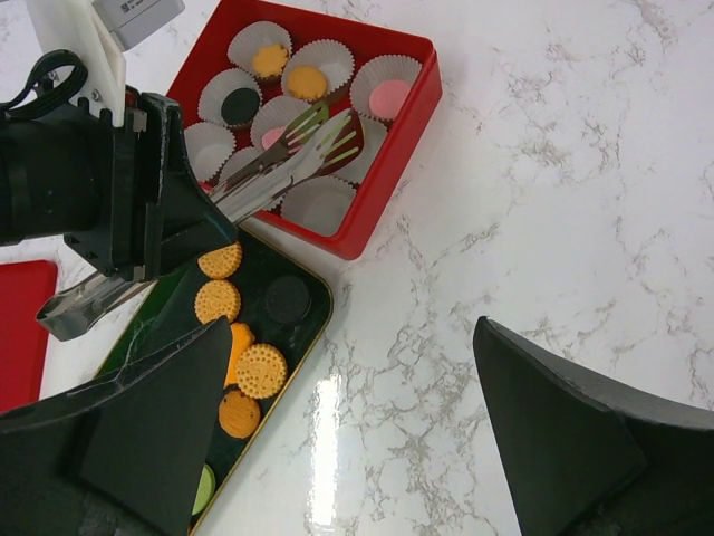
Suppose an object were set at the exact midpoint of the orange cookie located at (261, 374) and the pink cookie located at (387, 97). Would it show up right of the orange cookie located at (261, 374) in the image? yes
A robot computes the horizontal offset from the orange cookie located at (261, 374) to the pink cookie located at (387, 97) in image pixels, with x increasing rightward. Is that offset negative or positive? positive
